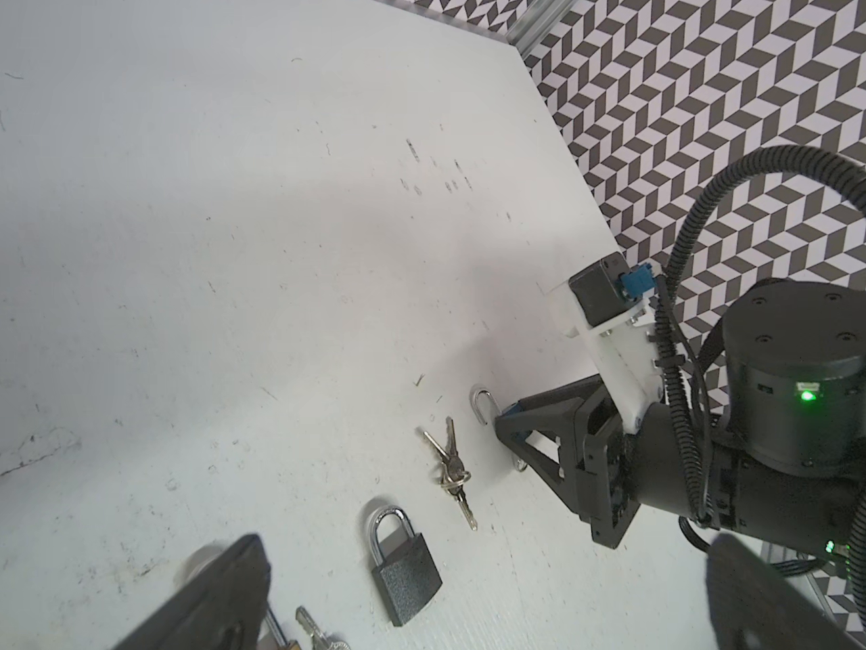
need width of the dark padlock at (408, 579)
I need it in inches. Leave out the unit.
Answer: 1.2
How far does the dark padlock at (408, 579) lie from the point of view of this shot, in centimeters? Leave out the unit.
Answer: 23.8
